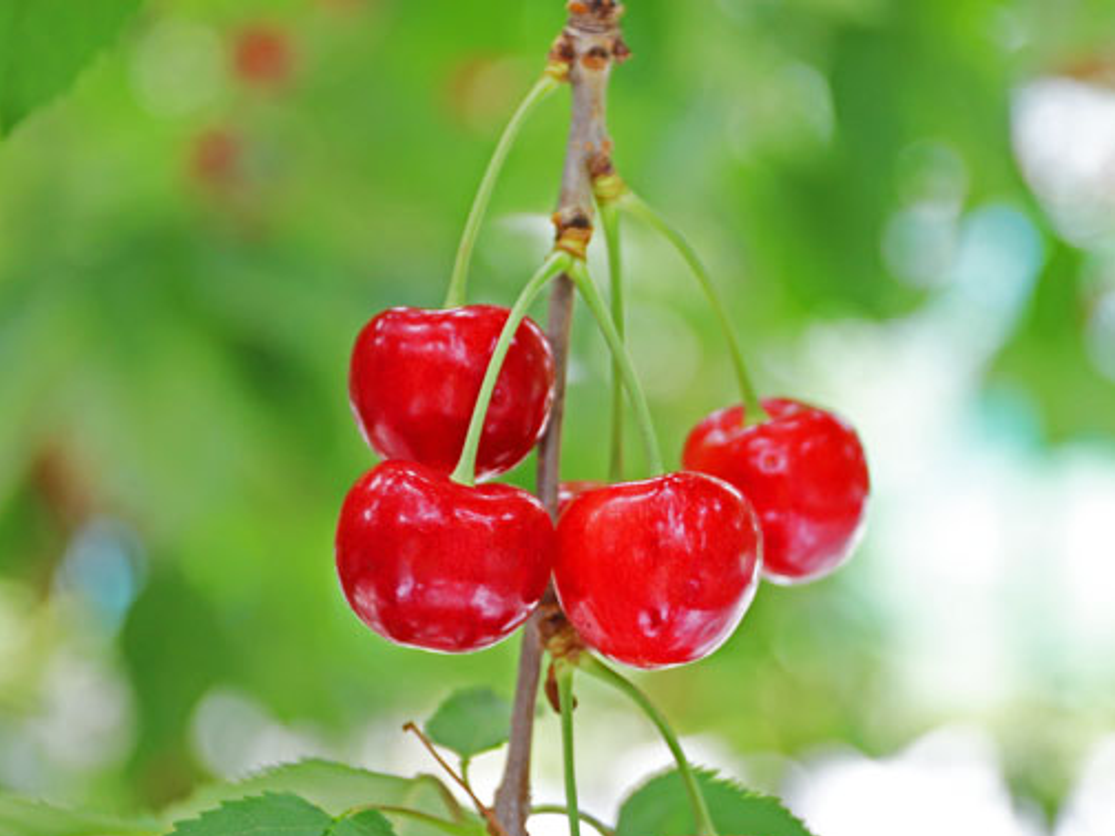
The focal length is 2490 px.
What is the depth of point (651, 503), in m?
0.271
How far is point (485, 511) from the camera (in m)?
0.273
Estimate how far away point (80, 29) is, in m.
0.307
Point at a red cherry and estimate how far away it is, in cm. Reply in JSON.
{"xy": [441, 558], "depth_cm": 27.0}
